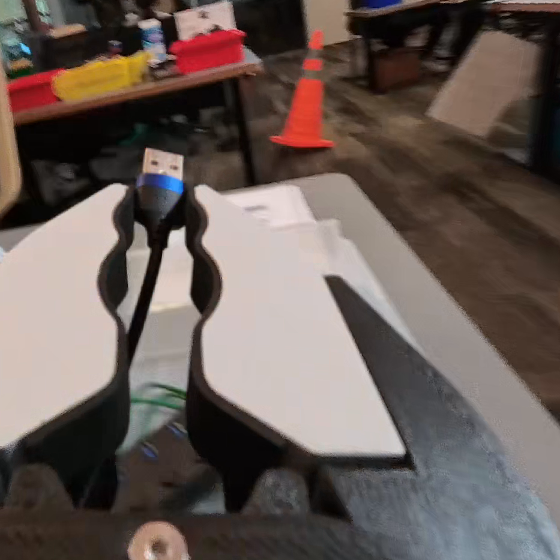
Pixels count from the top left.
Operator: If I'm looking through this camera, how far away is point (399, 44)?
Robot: Estimated at 4.40 m.
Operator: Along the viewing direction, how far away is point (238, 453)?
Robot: The camera is 0.08 m from point (238, 453).
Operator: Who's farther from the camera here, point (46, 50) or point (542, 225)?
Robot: Point (46, 50) is further away.
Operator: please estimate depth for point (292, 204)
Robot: Roughly 0.68 m from the viewpoint.
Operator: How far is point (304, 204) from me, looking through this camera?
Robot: Depth: 0.68 m.
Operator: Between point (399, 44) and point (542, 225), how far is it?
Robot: Roughly 3.02 m.
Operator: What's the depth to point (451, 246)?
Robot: Point (451, 246) sits about 1.97 m away.
